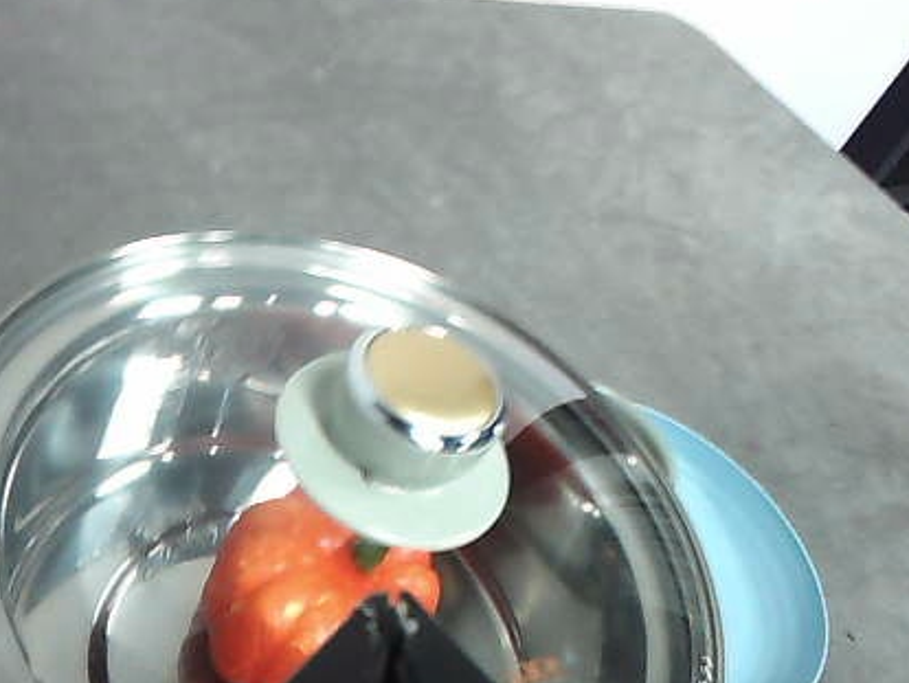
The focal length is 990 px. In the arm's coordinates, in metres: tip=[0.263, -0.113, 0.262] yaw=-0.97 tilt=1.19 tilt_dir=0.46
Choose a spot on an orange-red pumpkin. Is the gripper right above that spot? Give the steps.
Orange-red pumpkin: pixel (297, 589)
Going straight down, the gripper lands: below the image
Error right in the image ~ 0.019 m
Error up in the image ~ 0.114 m
Image right, in the arm's axes = (cos(yaw), sin(yaw)) = (cos(-0.97), sin(-0.97)) = (0.565, -0.825)
Image up, in the arm's axes = (-sin(yaw), cos(yaw)) = (0.825, 0.565)
Move = error right * image right + error up * image up = 0.019 * (0.565, -0.825) + 0.114 * (0.825, 0.565) = (0.105, 0.049) m
Target = tip + move = (0.263, -0.113) + (0.105, 0.049) = (0.368, -0.064) m
Length of the move = sqrt(0.105**2 + 0.049**2) = 0.116 m
Lined up (within 0.02 m)? 0.116 >= 0.02, so no
